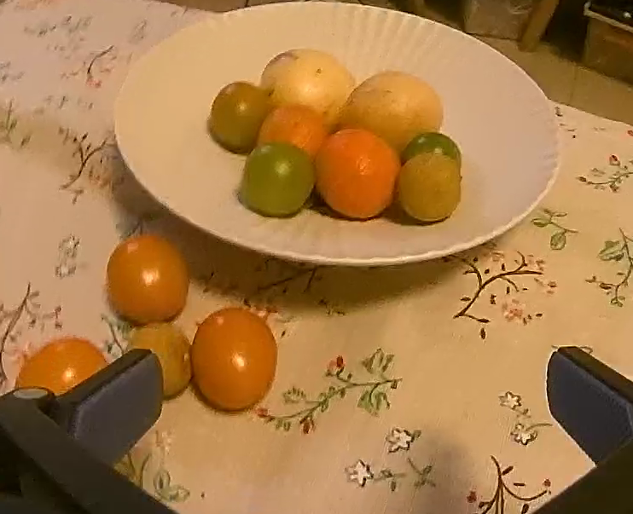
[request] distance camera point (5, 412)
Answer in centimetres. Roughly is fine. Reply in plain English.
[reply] Point (5, 412) appears at a camera distance of 9 centimetres.
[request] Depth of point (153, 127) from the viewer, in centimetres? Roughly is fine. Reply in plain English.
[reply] Point (153, 127) is at a depth of 28 centimetres.
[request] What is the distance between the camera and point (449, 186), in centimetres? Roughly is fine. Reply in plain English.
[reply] Point (449, 186) has a depth from the camera of 25 centimetres.
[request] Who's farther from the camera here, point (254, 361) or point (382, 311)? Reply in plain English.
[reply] Comparing point (254, 361) with point (382, 311), the object at greater depth is point (382, 311).
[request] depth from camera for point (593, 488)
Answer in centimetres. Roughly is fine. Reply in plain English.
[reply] In this image, the depth of point (593, 488) is roughly 7 centimetres.
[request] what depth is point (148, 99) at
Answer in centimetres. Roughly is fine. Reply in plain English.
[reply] Point (148, 99) lies at roughly 29 centimetres from the camera.
